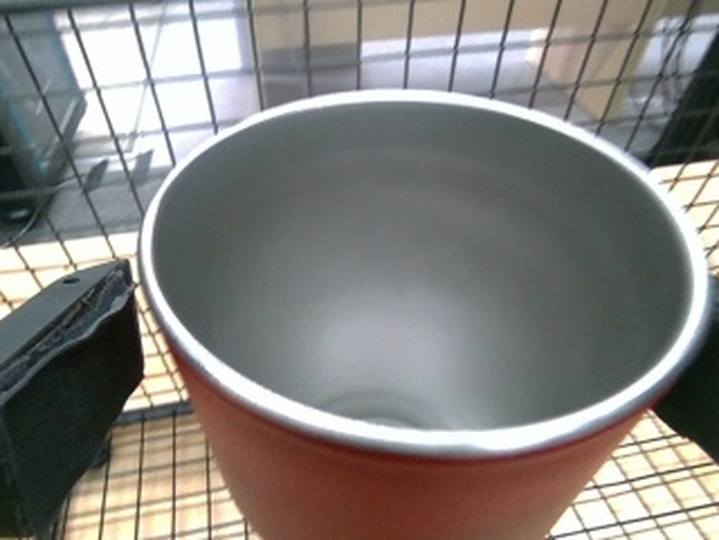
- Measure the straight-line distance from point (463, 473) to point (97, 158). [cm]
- They're about 164.0 cm apart.
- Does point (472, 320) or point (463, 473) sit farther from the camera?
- Point (472, 320) is further.
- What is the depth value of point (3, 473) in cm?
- I'd say 5.5 cm.
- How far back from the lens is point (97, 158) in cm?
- It's 142.9 cm away.
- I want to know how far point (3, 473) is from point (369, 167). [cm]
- Looks like 9.0 cm.
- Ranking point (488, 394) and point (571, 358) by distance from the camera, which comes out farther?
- Point (488, 394) is deeper.
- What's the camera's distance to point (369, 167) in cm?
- Close to 11.6 cm.
